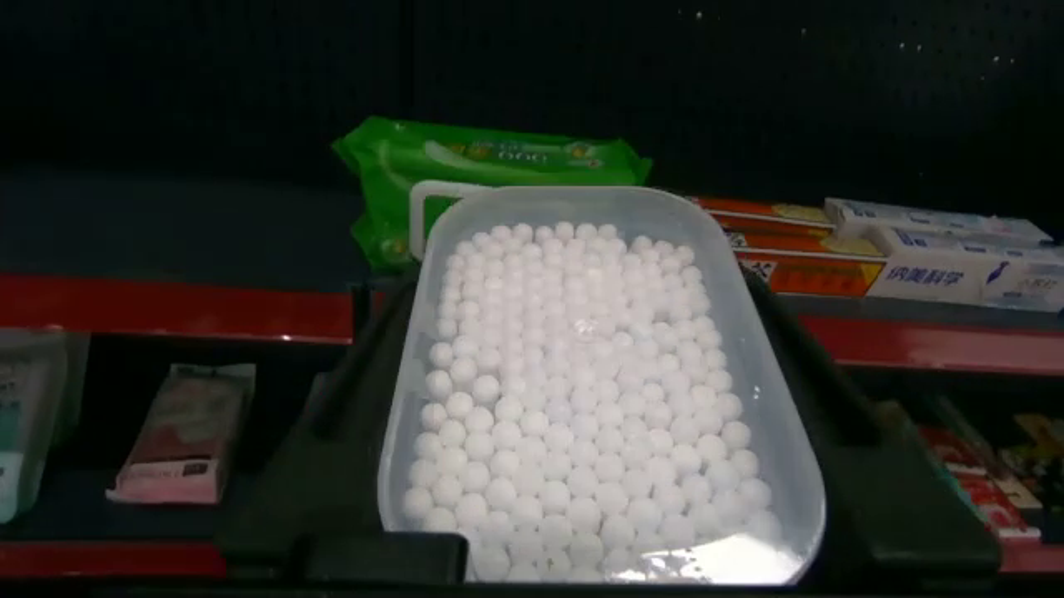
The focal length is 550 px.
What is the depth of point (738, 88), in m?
0.642
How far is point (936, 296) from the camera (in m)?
0.487
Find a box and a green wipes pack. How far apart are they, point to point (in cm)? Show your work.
Box: at (807, 264), depth: about 45.6 cm
Green wipes pack: at (401, 151), depth: about 36.7 cm
Offset across the image: about 32.7 cm
Depth offset = 45.6 - 36.7 = 8.9 cm
Total distance = sqrt(offset across the image^2 + depth offset^2) = sqrt(32.7^2 + 8.9^2) = 33.9 cm
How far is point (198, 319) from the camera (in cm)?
41.3
